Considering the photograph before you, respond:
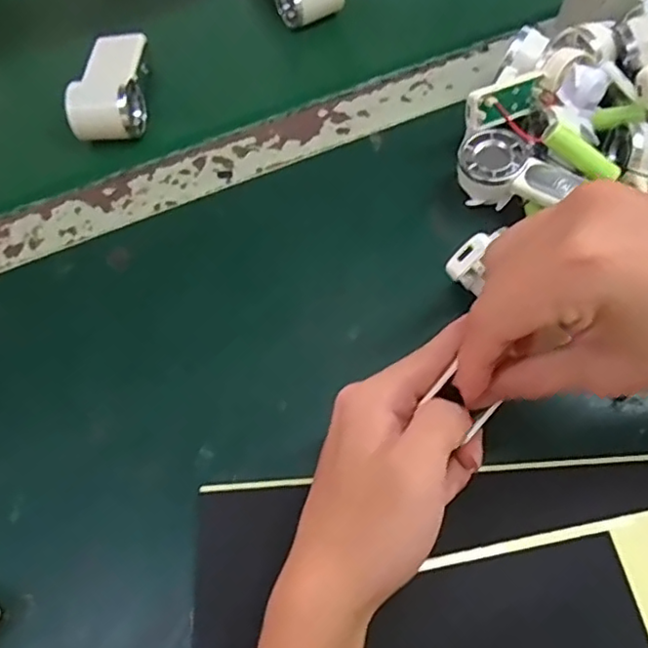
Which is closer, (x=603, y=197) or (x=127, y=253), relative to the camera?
(x=603, y=197)

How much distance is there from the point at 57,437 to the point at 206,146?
0.224m

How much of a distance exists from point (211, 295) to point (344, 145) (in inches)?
5.76

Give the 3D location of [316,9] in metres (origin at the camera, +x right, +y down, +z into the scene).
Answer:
(-0.006, -0.245, 0.471)

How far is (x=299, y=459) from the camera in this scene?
0.325 meters

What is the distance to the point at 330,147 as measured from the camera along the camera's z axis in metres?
0.418

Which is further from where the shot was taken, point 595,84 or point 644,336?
point 595,84

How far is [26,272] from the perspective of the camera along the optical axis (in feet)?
1.250

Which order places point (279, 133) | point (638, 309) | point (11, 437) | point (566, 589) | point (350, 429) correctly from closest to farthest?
point (638, 309) < point (350, 429) < point (566, 589) < point (11, 437) < point (279, 133)

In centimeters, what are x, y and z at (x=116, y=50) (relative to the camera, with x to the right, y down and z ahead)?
(-15.4, -20.4, 45.1)

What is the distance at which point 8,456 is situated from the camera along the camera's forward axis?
32.7 cm

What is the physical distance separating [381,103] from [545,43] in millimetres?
114

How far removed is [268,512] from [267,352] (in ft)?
0.288

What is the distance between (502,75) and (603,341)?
25.1 centimetres

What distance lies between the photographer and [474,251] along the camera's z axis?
27.6cm

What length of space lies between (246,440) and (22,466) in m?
0.120

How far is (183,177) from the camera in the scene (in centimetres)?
41.4

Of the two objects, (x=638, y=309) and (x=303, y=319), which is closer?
(x=638, y=309)

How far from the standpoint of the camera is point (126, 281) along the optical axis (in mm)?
366

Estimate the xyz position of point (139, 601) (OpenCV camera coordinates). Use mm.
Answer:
(-91, 136, 298)

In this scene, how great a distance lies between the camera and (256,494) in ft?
1.035

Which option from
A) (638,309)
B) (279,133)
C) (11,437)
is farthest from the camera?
(279,133)

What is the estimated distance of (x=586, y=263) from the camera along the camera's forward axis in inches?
7.86
